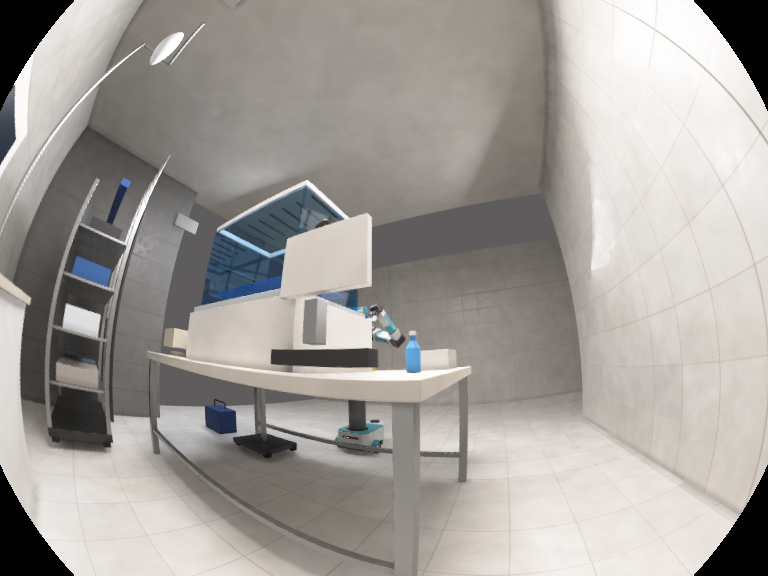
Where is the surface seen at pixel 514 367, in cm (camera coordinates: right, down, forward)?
(234.9, 143.1, 402.3)

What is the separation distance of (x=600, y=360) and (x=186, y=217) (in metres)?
4.90

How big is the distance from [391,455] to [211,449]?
1556mm

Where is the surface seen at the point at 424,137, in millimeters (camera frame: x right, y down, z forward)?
(415, -1542, 2276)

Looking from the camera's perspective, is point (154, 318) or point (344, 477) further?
point (154, 318)

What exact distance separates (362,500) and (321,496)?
9.47 inches

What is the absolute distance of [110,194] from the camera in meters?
1.52

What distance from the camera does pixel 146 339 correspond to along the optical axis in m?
1.93

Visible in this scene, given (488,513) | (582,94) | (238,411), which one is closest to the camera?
(488,513)

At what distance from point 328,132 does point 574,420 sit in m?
3.96

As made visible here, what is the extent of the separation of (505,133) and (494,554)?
3.18 m

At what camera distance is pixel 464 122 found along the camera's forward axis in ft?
6.72

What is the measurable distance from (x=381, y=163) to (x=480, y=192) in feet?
4.64

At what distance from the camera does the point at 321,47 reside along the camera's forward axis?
1288 millimetres

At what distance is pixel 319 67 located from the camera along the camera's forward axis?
1.47 meters

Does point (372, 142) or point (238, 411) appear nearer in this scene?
point (372, 142)

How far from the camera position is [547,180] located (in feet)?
8.11

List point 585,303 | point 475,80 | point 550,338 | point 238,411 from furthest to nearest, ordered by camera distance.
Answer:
point 550,338, point 238,411, point 585,303, point 475,80

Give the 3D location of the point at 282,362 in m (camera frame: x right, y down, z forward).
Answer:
(-0.314, 0.231, 0.723)

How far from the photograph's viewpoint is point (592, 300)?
181.1 centimetres

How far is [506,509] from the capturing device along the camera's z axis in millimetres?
816

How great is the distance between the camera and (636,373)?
3.354ft

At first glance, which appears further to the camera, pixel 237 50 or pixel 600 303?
pixel 600 303
